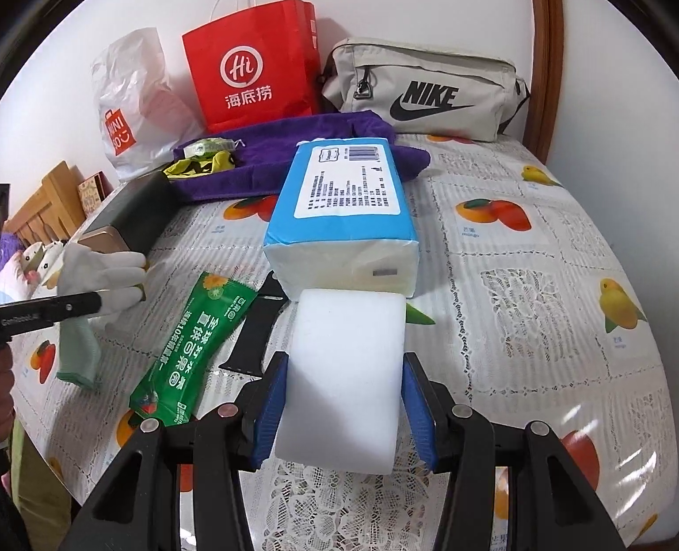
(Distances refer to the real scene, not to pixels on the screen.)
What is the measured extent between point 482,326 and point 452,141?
356mm

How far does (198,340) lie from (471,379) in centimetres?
17.5

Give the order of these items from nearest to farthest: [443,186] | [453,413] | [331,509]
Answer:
[453,413] < [331,509] < [443,186]

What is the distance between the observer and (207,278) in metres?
0.20

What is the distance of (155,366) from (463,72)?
559 millimetres

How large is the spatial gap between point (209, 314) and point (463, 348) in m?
0.17

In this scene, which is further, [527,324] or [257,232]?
[257,232]

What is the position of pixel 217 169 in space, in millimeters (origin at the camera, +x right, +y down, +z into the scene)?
(-163, -142, 318)

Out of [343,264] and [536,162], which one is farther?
[536,162]

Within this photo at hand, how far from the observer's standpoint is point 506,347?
0.15 metres

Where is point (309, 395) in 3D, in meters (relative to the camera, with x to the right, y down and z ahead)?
(-0.012, 0.049, 0.102)

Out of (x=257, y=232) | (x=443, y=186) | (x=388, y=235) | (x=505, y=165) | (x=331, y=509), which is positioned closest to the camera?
(x=331, y=509)

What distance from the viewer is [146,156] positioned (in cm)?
41.6

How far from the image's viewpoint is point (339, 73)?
15.04 inches

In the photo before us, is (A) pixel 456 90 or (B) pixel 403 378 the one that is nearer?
(B) pixel 403 378

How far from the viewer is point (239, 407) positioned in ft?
0.24

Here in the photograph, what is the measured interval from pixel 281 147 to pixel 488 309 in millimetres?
374

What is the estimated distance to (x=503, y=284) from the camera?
0.591ft

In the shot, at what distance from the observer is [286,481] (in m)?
0.11

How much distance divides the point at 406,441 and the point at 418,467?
0.051ft

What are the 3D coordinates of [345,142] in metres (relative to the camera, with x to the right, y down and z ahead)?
(0.005, -0.126, 0.235)

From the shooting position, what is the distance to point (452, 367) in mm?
143

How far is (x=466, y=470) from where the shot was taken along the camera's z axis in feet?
0.15
